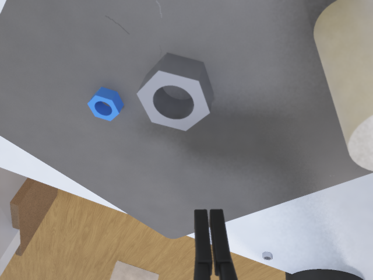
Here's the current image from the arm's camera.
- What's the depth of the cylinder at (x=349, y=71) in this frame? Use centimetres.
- 10.0 centimetres
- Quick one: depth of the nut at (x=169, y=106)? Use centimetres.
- 18.5 centimetres
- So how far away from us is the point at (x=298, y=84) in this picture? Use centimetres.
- 16.9 centimetres
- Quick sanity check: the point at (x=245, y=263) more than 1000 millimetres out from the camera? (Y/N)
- Y
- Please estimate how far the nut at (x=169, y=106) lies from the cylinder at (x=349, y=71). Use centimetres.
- 10.9 centimetres
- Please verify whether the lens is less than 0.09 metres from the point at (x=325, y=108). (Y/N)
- N
